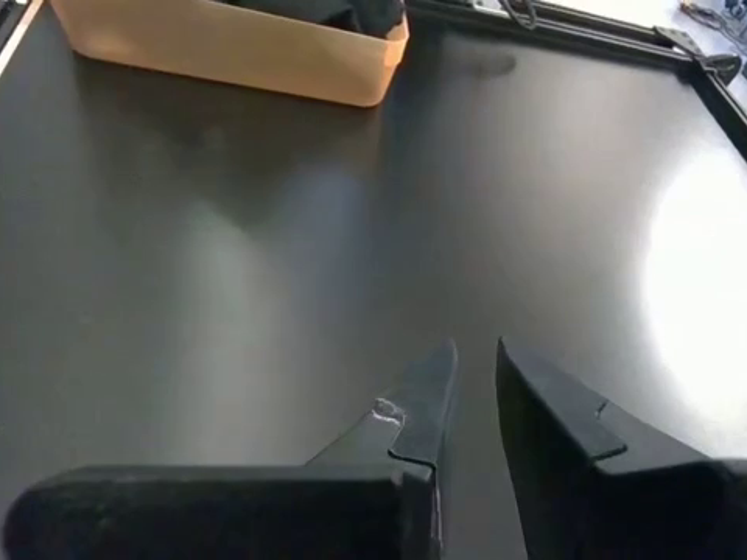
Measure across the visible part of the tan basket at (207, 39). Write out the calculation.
Real size ≈ 23.4 cm
Edge pixels: (67, 32), (397, 64)
Size in the image = √((397 - 67)² + (64 - 32)²) = 332 px
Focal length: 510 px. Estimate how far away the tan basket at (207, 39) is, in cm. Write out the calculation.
Distance from the camera = focal length · real size / size in the image = 510 · 23.4 / 332 = 35.9 cm
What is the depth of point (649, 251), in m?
0.429
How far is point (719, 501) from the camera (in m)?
0.037
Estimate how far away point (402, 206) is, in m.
0.376
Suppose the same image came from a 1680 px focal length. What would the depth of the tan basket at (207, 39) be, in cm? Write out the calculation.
Distance from the camera = focal length · real size / size in the image = 1680 · 23.4 / 332 = 118.4 cm
